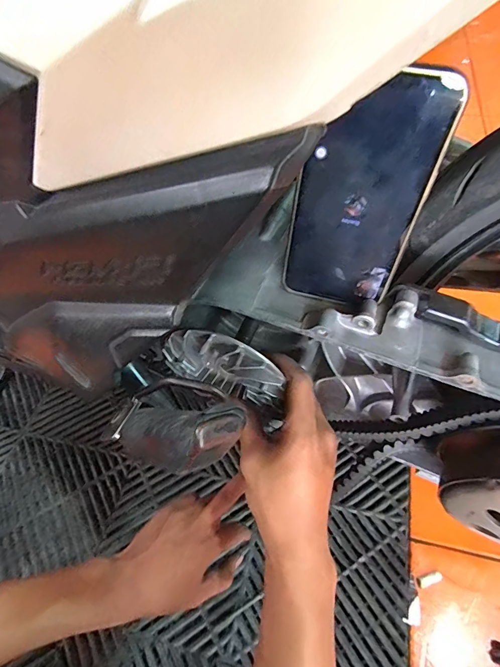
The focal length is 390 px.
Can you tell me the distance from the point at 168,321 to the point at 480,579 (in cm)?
54.0

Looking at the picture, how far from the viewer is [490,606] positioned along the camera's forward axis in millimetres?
471

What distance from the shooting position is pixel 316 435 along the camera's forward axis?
0.923ft

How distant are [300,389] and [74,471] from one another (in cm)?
46.1

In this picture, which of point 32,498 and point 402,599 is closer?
point 402,599

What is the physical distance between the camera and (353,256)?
25.7 centimetres

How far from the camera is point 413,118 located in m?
0.19

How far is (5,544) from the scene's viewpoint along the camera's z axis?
53.9cm

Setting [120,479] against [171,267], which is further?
[120,479]

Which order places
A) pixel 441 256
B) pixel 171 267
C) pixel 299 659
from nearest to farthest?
pixel 171 267 < pixel 299 659 < pixel 441 256

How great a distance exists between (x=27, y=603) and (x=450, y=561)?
0.48 metres

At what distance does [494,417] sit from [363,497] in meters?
0.32

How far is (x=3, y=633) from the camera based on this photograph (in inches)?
11.89

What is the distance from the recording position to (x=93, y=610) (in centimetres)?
33.7

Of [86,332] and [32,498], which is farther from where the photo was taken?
[32,498]

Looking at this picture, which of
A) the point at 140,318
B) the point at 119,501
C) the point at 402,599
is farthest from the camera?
the point at 119,501

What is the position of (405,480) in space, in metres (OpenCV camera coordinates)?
(0.222, 0.210, 0.553)

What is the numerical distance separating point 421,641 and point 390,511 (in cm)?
14.0

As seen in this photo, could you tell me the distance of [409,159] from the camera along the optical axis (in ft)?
0.67

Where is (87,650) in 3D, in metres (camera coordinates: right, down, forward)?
(-0.196, 0.382, 0.467)

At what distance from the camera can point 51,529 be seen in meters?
0.55

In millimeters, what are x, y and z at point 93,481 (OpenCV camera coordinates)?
(-233, 221, 579)

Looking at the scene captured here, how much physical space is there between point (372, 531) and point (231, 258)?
42.5 centimetres
